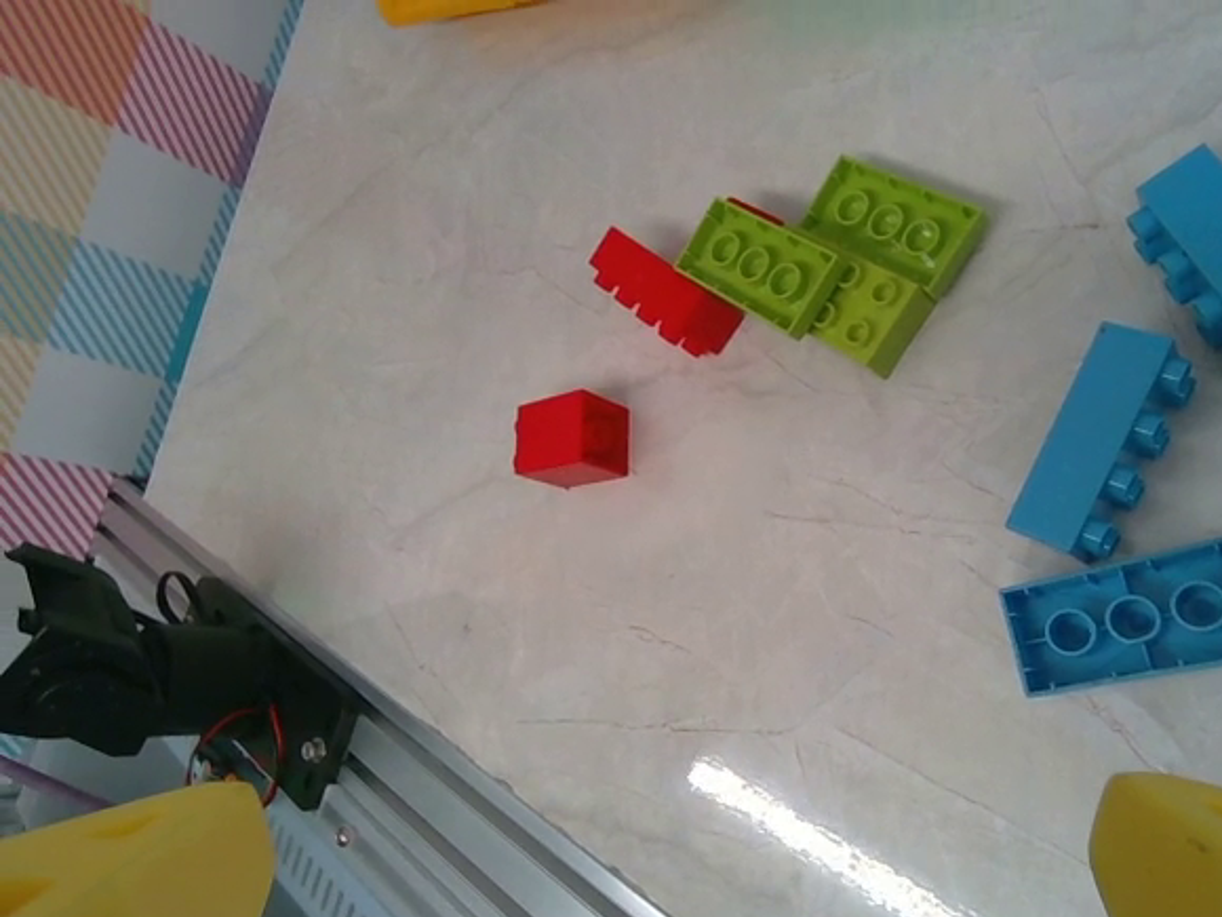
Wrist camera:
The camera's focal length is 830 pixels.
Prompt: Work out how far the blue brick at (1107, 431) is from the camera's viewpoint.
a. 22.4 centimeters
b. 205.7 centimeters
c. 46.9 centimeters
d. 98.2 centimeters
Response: a

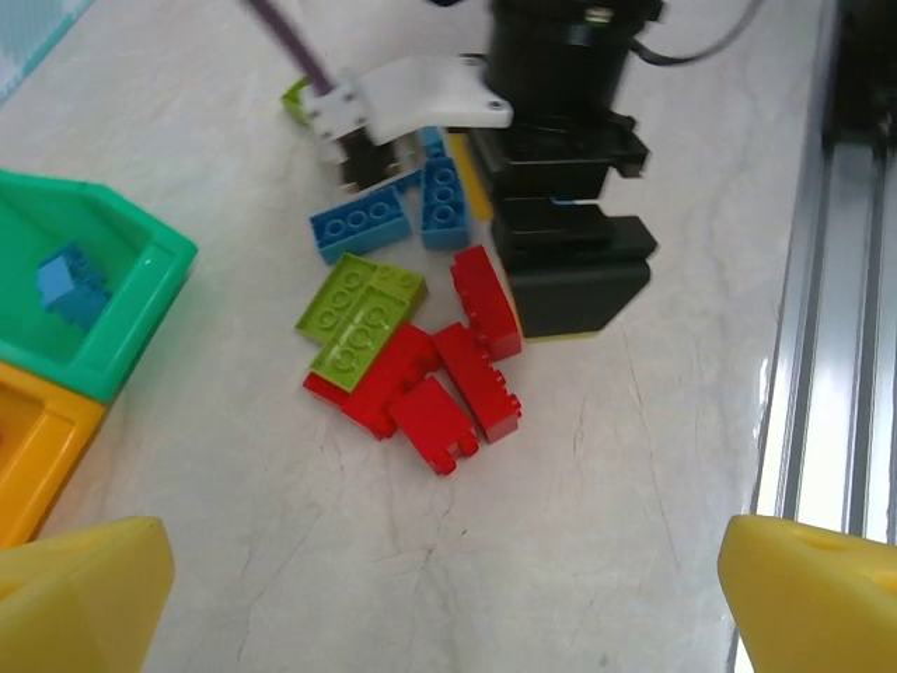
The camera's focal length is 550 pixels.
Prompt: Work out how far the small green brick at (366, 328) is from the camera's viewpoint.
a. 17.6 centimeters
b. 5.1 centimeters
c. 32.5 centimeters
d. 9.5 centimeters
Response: c

